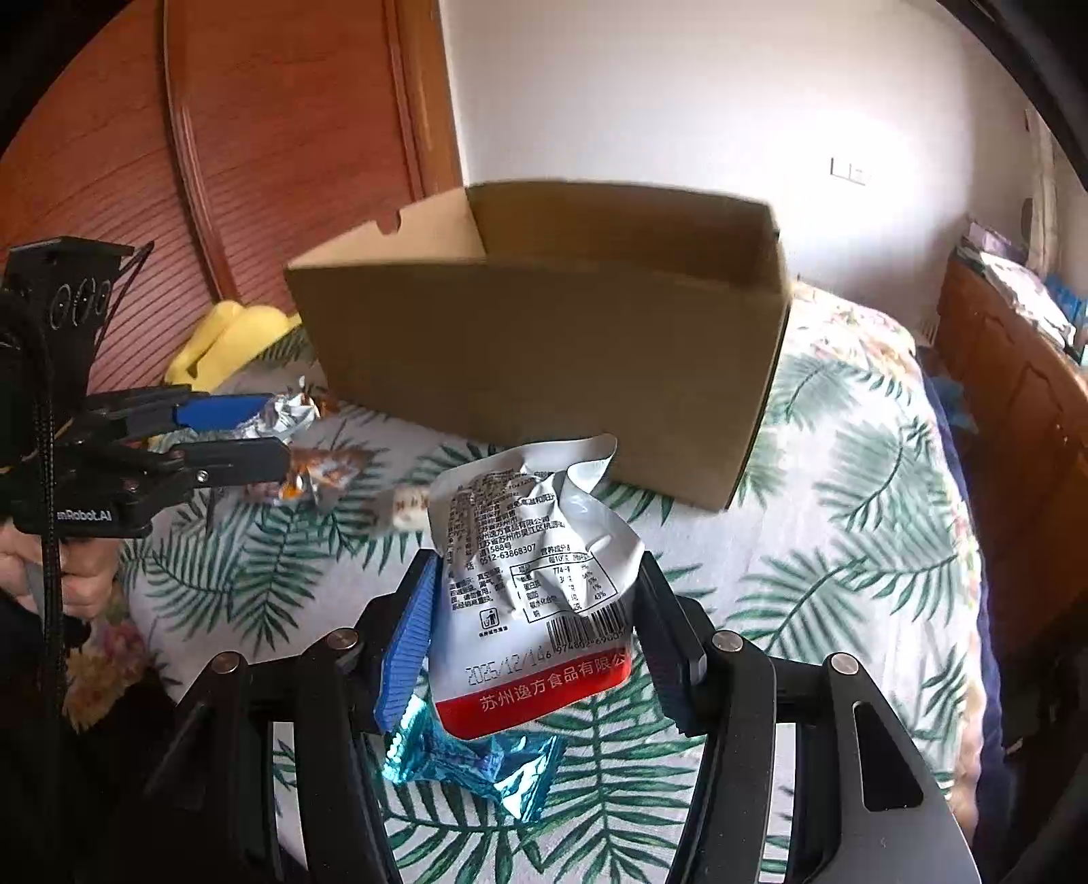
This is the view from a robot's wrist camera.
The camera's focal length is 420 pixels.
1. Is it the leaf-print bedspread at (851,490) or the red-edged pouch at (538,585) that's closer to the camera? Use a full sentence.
The leaf-print bedspread at (851,490) and the red-edged pouch at (538,585) differ in depth, and the closer of them is the red-edged pouch.
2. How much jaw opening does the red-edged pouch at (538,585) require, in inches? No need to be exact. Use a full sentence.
The estimated width of the red-edged pouch at (538,585) is 2 in.
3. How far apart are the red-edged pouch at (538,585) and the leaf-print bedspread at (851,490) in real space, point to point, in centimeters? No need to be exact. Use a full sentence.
The real-world distance between the red-edged pouch at (538,585) and the leaf-print bedspread at (851,490) is approximately 22 cm.
